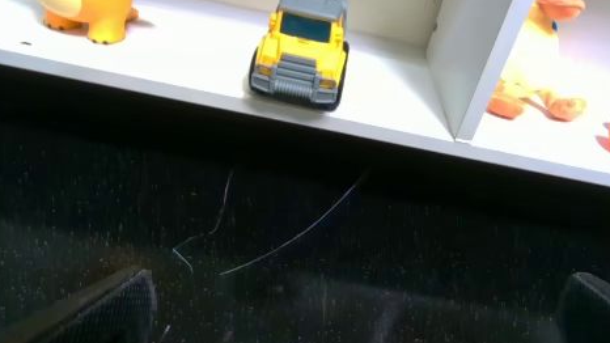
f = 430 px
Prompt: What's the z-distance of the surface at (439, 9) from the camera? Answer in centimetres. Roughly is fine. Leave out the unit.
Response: 42

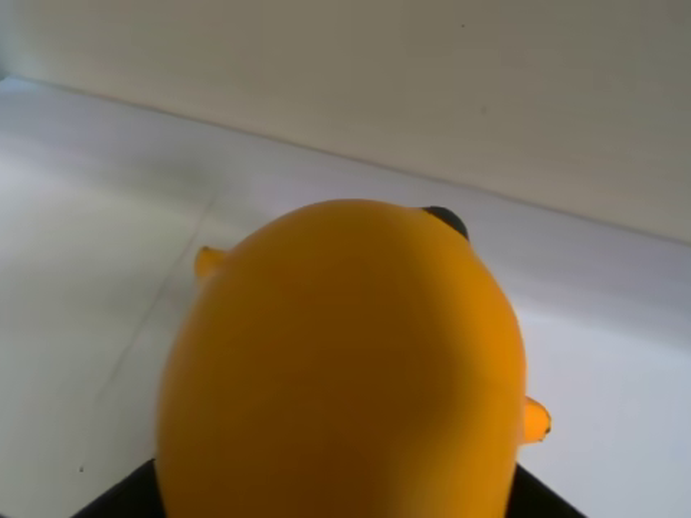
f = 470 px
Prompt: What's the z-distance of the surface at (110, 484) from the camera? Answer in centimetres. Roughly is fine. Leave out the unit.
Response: 15

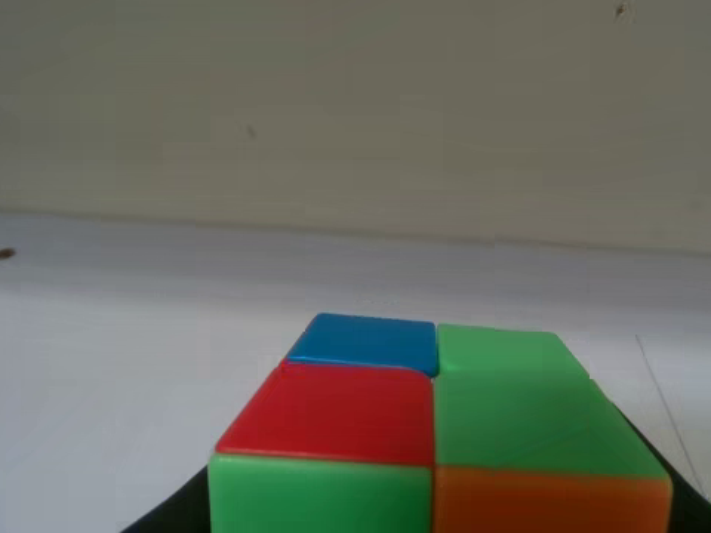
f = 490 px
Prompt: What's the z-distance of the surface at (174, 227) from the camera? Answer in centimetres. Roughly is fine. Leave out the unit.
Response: 25

